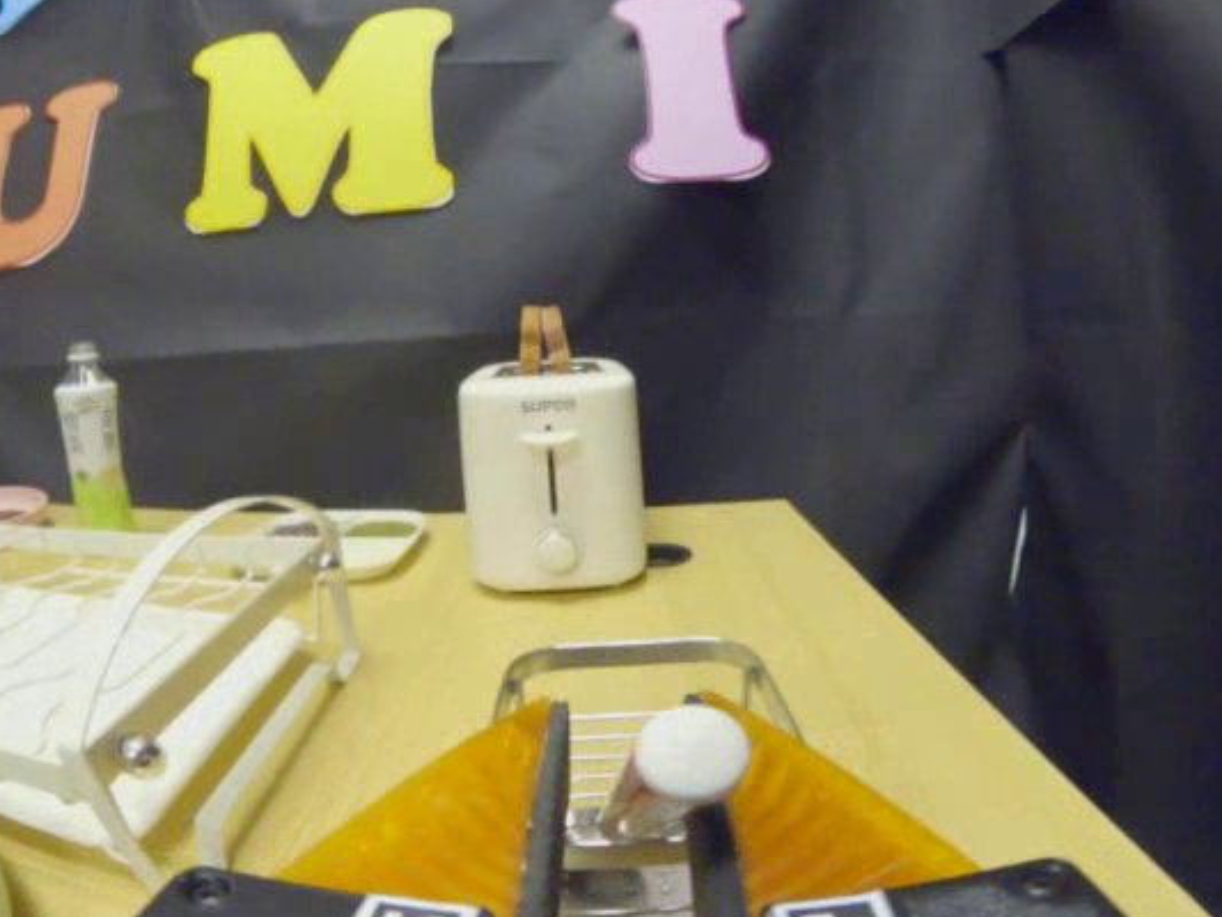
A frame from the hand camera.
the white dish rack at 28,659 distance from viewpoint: 28.9 cm
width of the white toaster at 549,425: 12.0 cm
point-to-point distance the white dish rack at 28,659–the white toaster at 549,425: 37.6 cm
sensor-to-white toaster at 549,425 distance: 47.7 cm
